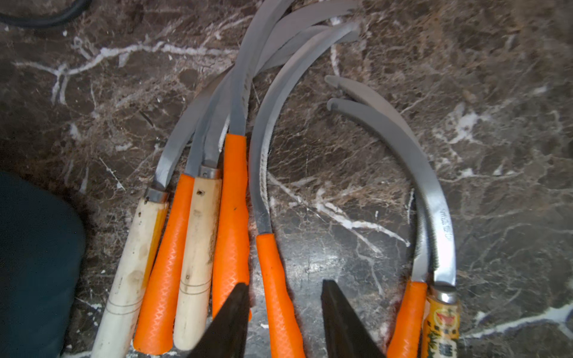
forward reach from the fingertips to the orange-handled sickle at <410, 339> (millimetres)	26
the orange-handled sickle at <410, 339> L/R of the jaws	right
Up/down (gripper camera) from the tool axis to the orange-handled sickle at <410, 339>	down
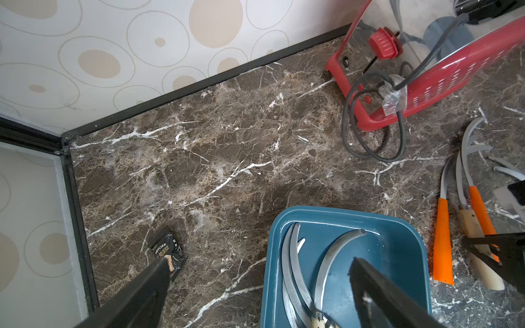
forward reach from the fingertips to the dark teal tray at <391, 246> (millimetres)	175
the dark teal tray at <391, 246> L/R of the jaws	right
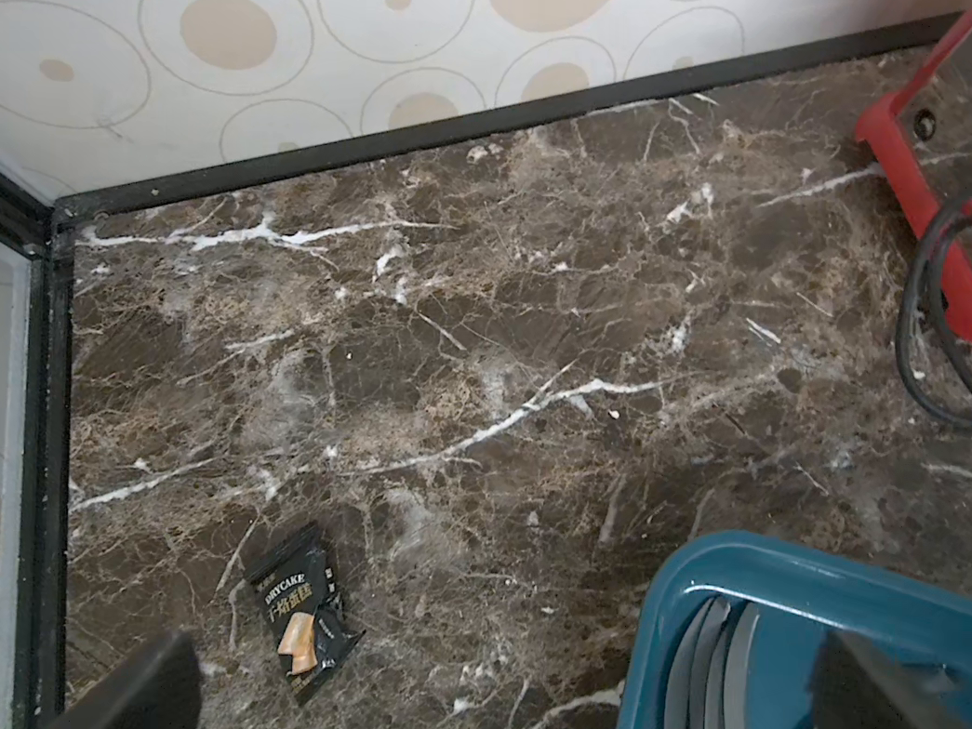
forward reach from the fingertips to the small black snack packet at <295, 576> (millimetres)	197
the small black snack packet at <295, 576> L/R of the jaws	left
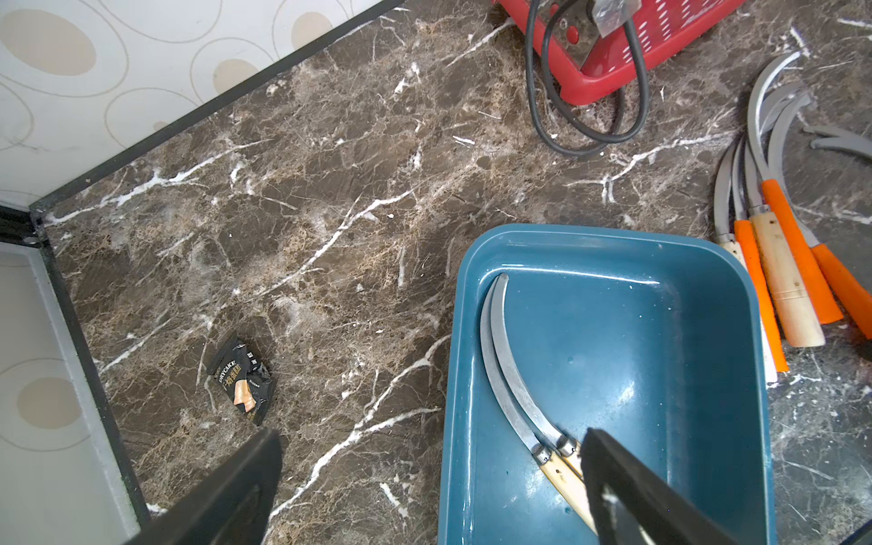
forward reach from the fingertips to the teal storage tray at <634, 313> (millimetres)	201
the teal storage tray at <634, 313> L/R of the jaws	right
